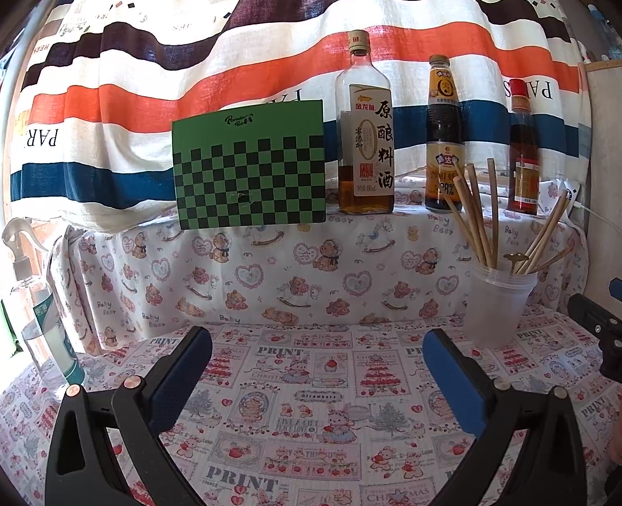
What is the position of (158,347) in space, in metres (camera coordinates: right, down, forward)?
(-0.210, 0.129, 0.279)

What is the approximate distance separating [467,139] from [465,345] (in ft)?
0.940

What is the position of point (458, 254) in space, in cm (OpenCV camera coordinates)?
(19.5, 0.2, 29.1)

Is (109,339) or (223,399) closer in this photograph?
(223,399)

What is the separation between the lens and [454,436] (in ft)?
0.455

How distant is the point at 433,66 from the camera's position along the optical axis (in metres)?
0.259

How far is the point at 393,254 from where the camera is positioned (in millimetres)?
295

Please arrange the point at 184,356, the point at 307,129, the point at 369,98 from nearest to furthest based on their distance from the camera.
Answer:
the point at 184,356 < the point at 307,129 < the point at 369,98

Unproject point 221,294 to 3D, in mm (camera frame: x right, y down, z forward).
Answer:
(-118, 54, 310)

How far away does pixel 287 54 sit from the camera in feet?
0.997

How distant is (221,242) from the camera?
294 millimetres

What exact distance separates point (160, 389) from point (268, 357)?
0.718 ft

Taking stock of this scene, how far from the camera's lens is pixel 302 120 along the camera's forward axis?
0.228m

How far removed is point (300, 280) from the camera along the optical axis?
0.301 meters

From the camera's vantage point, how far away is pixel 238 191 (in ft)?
0.835

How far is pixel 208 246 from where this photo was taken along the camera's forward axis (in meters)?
0.298

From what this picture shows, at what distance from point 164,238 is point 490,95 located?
506 mm

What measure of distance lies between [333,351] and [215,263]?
0.180 m

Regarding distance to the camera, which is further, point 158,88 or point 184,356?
point 158,88

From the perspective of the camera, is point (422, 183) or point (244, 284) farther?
point (422, 183)

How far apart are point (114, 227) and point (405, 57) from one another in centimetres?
51.2

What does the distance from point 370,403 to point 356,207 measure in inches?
8.58

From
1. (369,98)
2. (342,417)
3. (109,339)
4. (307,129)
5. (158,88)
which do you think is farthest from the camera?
(109,339)
